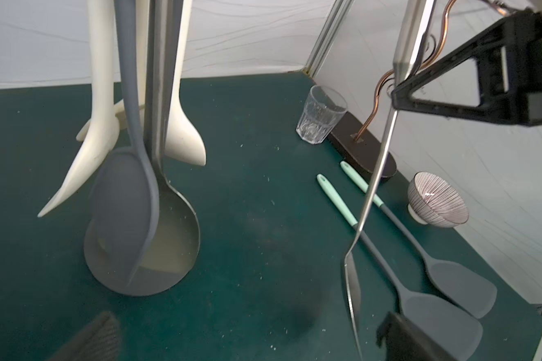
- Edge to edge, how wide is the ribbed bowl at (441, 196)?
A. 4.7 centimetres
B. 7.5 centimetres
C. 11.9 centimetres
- C.
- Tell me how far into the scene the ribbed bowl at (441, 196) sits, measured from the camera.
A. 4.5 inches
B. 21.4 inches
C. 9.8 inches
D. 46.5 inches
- B.
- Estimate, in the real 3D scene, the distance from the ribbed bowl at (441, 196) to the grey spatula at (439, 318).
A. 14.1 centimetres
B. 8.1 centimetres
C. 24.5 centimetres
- C.
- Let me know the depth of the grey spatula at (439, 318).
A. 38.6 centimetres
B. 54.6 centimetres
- A.
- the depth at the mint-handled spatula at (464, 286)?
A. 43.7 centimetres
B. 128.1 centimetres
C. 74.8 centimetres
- A.
